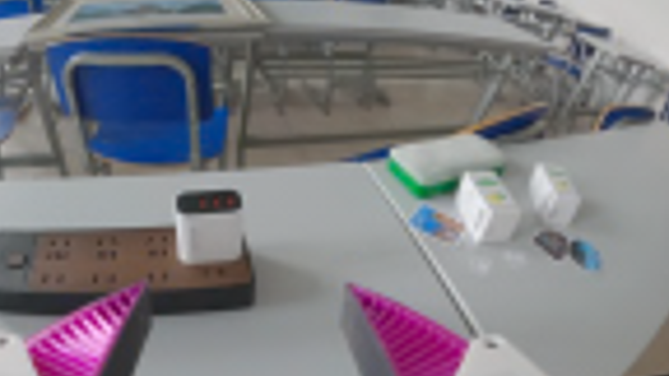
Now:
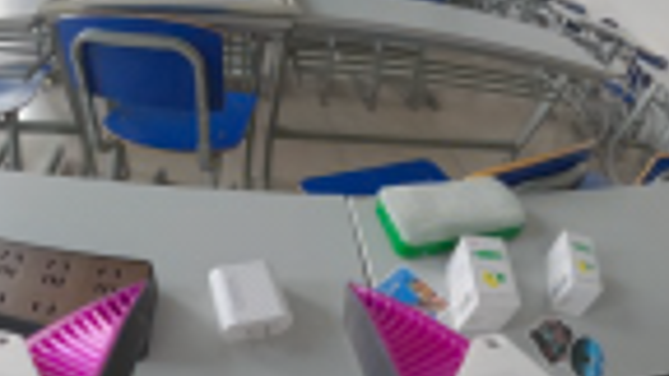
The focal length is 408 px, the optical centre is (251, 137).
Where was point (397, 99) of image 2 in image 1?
[349, 100]
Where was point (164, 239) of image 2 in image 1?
hidden
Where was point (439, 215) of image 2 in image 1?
[441, 162]
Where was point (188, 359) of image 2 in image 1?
[287, 296]
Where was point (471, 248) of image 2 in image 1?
[474, 179]
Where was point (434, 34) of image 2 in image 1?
[389, 32]
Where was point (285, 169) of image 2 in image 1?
hidden
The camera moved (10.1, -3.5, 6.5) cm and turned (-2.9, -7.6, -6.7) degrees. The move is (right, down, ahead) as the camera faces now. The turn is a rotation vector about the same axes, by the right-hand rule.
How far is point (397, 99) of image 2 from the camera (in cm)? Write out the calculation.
Same point in image 1: (349, 100)
Lens distortion: too large to triangulate
Depth by eye ≈ 232.5 cm
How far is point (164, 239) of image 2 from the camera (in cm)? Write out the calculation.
Same point in image 1: hidden, so can't triangulate
Depth by eye ≈ 34.3 cm
